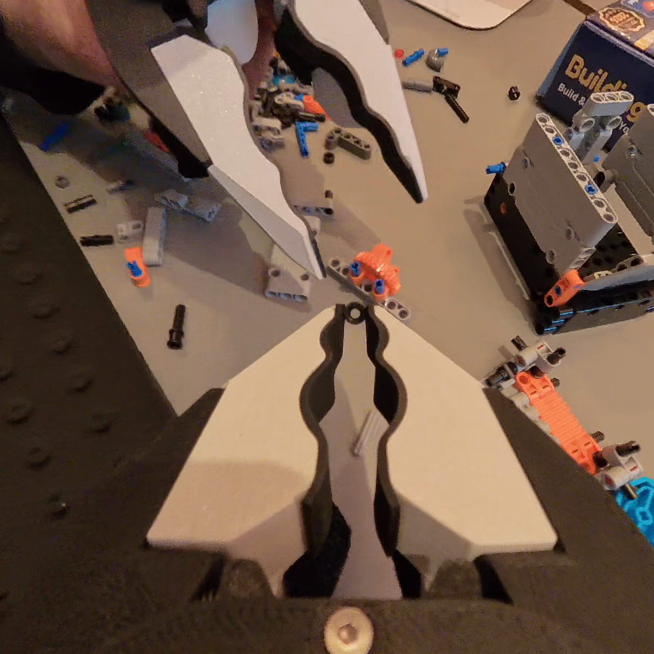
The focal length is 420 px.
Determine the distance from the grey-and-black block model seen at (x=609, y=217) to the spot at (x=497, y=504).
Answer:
16.3 cm
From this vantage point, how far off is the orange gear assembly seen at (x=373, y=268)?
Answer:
21.1 cm
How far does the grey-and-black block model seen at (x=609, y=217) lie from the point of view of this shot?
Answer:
17.4 cm
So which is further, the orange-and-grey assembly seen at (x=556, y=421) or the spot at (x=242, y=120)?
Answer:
the orange-and-grey assembly seen at (x=556, y=421)
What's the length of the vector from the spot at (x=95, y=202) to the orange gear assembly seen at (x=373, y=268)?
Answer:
17.0 cm
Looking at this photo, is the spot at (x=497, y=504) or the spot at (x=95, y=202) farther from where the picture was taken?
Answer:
the spot at (x=95, y=202)
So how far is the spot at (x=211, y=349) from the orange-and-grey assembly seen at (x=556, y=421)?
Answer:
17.4 cm
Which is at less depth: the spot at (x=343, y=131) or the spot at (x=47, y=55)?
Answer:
the spot at (x=47, y=55)
